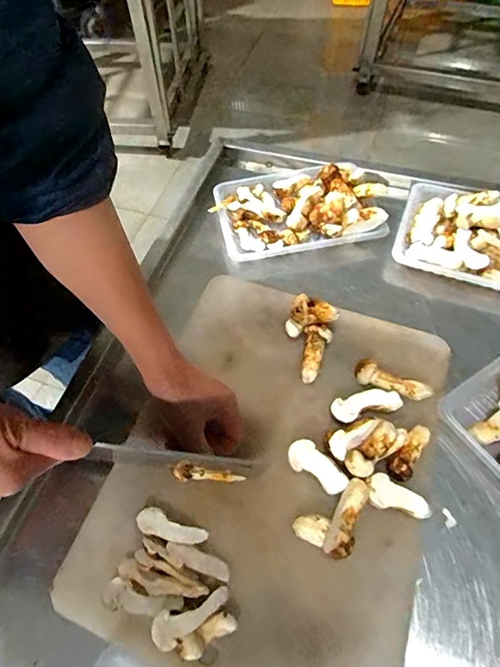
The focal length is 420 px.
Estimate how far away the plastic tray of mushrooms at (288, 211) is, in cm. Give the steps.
Opposite edges: (208, 211), (385, 180)
Physical span ≈ 24.6 cm
Span in the image = √((385 - 208)² + (211 - 180)²) = 180 px
Depth = focal length × physical span / span in the image = 420 × 24.6 / 180 = 57.4 cm
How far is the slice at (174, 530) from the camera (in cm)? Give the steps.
Opposite edges: (138, 513), (202, 543)
Physical span ≈ 6.5 cm
Span in the image = √((202 - 138)² + (543 - 513)²) = 71 px
Depth = focal length × physical span / span in the image = 420 × 6.5 / 71 = 38.5 cm
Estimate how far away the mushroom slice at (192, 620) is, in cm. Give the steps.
Opposite edges: (156, 646), (226, 586)
Physical span ≈ 7.6 cm
Span in the image = √((226 - 156)² + (646 - 586)²) = 92 px
Depth = focal length × physical span / span in the image = 420 × 7.6 / 92 = 34.7 cm
